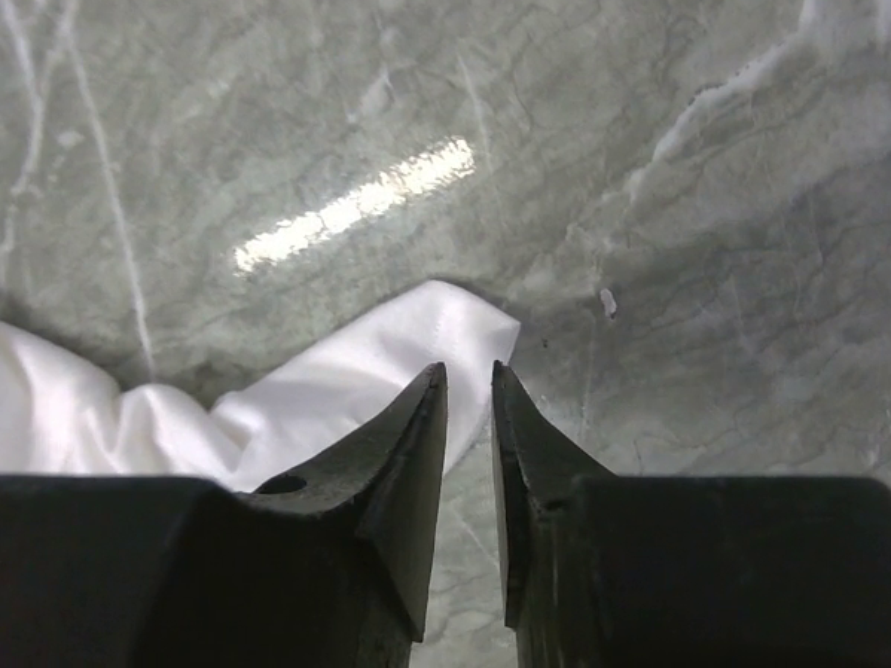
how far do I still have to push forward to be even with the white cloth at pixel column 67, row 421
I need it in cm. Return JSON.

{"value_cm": 0.9}

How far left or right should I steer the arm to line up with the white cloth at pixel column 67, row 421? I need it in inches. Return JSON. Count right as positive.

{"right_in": -5.1}

